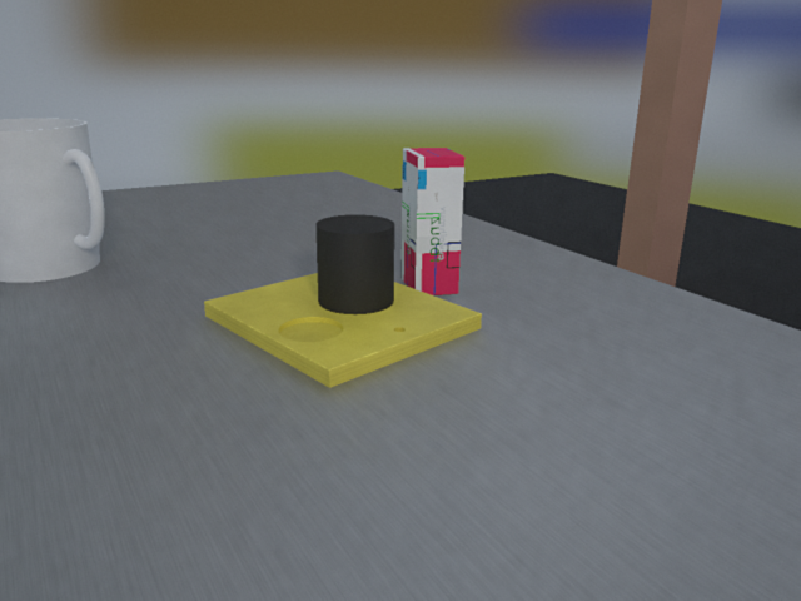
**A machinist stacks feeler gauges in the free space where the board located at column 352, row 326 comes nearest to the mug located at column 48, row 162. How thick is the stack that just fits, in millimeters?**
about 130 millimetres

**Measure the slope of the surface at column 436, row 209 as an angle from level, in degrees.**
about 90 degrees

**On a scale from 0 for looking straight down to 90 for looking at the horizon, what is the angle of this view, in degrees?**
about 70 degrees

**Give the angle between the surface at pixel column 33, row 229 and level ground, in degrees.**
about 87 degrees

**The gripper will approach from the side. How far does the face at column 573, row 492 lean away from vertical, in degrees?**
about 90 degrees

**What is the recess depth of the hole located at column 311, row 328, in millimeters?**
about 4 millimetres

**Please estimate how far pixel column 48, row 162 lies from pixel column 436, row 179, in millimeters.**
about 295 millimetres

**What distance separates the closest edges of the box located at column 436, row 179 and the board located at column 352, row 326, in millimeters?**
about 9 millimetres

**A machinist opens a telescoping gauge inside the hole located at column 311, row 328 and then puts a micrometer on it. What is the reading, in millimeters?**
about 41 millimetres

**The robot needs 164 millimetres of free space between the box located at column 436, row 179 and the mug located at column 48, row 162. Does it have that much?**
yep

